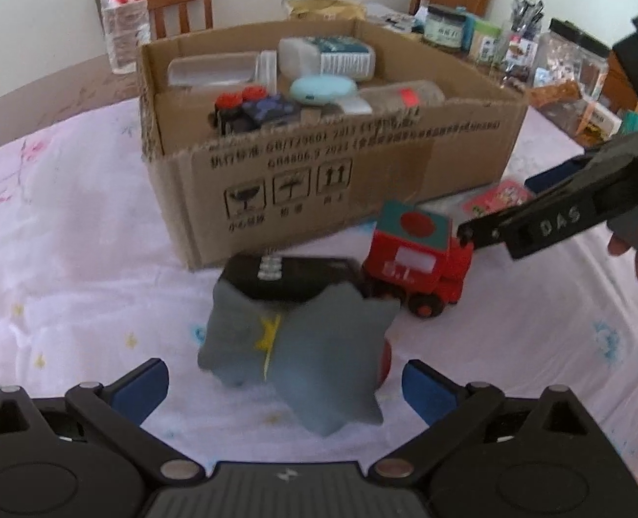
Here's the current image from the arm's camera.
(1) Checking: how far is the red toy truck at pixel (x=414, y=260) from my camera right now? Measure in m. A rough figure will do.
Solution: Estimated at 0.16 m.
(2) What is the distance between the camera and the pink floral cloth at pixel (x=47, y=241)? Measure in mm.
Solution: Maybe 194 mm.
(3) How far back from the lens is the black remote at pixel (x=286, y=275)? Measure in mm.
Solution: The camera is 159 mm from the black remote at pixel (x=286, y=275).
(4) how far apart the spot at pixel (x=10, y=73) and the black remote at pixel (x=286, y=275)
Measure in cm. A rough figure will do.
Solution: Close to 134 cm.
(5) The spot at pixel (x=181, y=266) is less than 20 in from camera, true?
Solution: yes
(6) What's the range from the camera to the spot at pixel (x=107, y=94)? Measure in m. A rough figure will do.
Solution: Estimated at 0.36 m.
